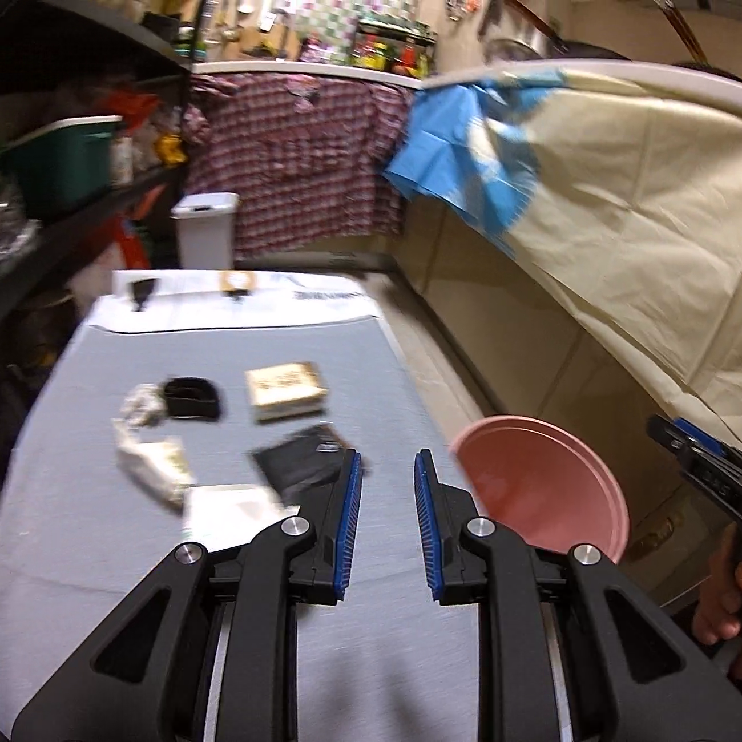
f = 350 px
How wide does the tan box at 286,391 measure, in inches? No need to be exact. Close to 3 in.
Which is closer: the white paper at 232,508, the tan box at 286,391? That's the white paper.
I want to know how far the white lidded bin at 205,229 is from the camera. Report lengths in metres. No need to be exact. Close to 0.89 m.
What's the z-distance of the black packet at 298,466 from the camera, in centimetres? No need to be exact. Close to 29 cm.
